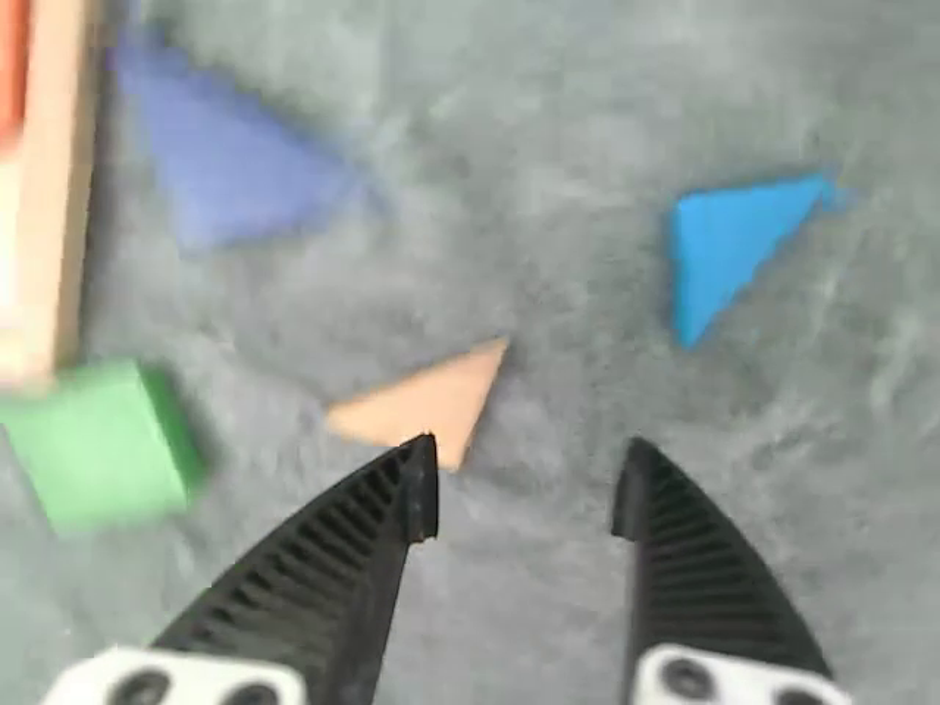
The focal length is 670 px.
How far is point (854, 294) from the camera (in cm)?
16.4
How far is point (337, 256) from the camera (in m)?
0.157
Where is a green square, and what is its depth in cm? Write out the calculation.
Pixel: (103, 447)
Opposite edges: (31, 481), (182, 416)
Span in pixels = √((182 - 31)² + (481 - 416)²) = 164 px
Actual span ≈ 4.2 cm
Distance from the camera = focal length · actual span / span in pixels = 670 · 4.2 / 164 = 17.2 cm
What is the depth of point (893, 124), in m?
0.155
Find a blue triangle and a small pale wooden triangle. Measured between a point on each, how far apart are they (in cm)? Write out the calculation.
Blue triangle: at (726, 231), depth ≈ 15.3 cm
Small pale wooden triangle: at (438, 400), depth ≈ 16.4 cm
Gap across the image ≈ 7.7 cm
Depth gap = 16.4 - 15.3 = 1.1 cm
Straight-line distance = √(gap across the image² + depth gap²) = √(7.7² + 1.1²) = 7.8 cm
